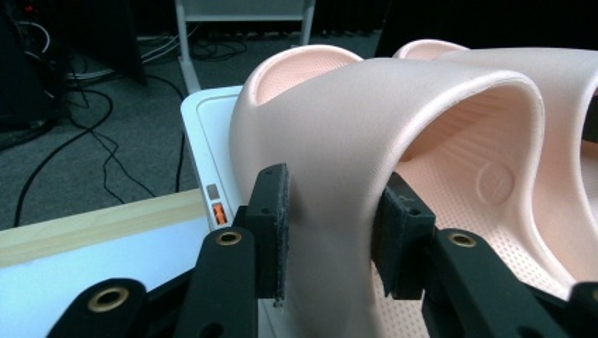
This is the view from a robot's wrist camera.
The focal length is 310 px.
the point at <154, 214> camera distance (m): 0.344
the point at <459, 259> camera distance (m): 0.062
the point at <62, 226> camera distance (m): 0.322
